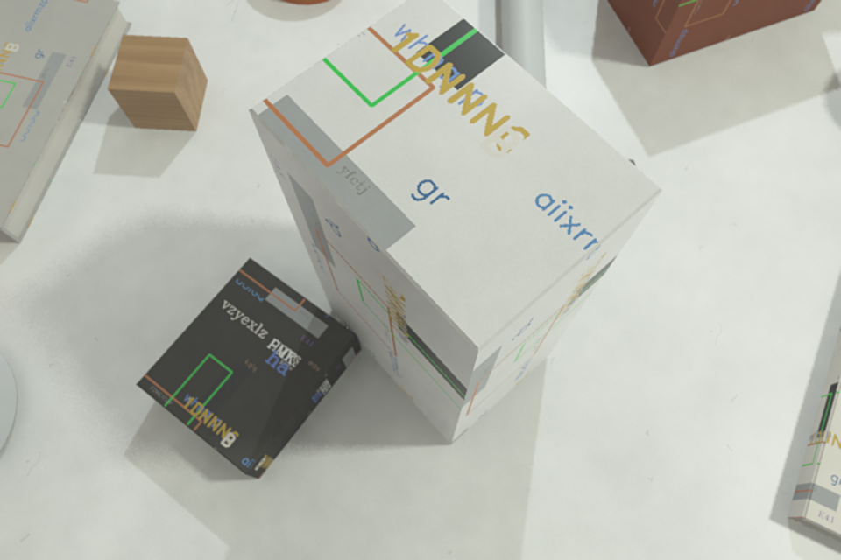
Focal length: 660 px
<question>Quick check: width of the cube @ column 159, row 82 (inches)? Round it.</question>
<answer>approx. 2 inches</answer>
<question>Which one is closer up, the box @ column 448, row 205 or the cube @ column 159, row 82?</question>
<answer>the box</answer>
